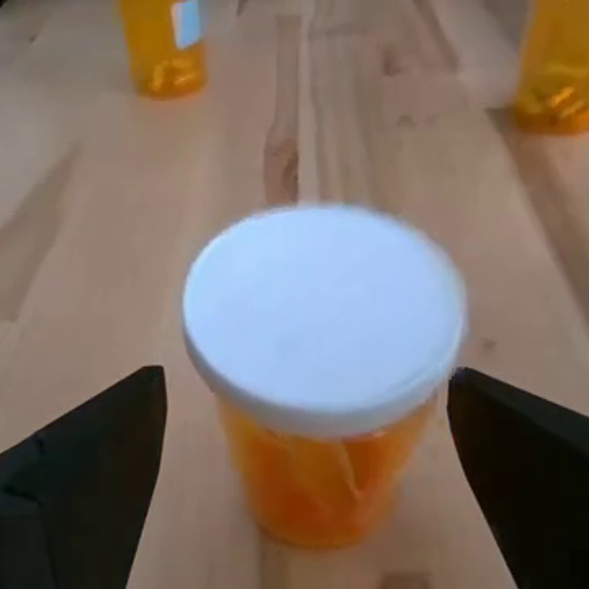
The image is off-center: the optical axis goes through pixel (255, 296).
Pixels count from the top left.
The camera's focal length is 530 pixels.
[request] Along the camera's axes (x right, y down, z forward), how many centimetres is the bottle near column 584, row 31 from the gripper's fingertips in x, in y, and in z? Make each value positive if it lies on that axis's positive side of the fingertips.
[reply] (11.2, -12.0, 9.3)
